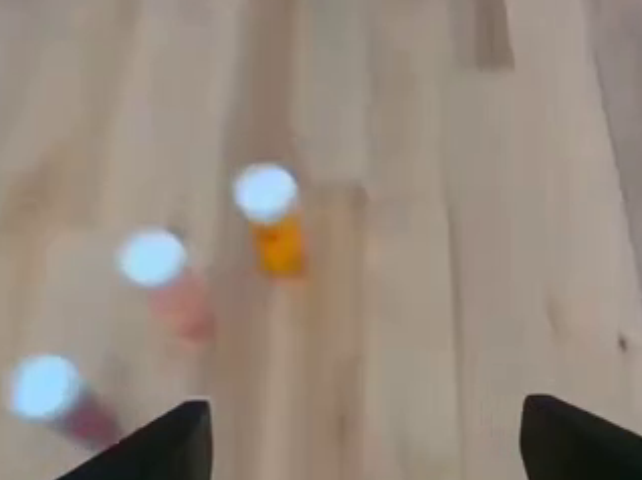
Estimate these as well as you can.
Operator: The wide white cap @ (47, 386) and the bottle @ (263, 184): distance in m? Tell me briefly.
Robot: The Euclidean distance from the wide white cap @ (47, 386) to the bottle @ (263, 184) measures 0.121 m.
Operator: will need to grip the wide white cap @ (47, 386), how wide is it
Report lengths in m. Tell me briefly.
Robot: The wide white cap @ (47, 386) measures 0.028 m across.
